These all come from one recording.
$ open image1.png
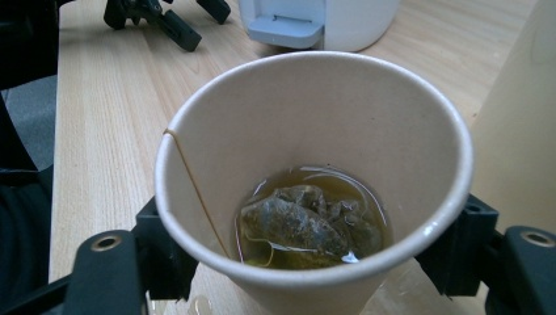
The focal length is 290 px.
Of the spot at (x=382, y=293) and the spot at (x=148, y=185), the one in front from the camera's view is the spot at (x=382, y=293).
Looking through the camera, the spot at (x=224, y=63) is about 28.6 centimetres away.
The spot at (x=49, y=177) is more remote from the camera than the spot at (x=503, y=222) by 16.2 centimetres.
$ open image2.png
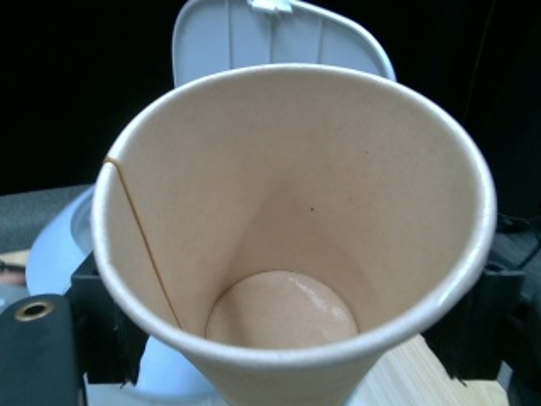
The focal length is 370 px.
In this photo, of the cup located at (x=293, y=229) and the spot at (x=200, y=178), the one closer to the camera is the spot at (x=200, y=178).
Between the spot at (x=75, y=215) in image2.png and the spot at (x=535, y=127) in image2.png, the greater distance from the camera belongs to the spot at (x=535, y=127) in image2.png.
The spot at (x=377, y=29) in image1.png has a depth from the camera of 28.2 centimetres.
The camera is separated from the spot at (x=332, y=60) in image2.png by 20.2 centimetres.
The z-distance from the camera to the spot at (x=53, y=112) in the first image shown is 133.5 centimetres.
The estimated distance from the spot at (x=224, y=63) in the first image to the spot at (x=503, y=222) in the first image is 25.4 centimetres.
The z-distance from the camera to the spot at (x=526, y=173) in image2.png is 143.3 centimetres.
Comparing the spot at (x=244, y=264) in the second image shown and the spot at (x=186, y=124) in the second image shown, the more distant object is the spot at (x=244, y=264) in the second image shown.
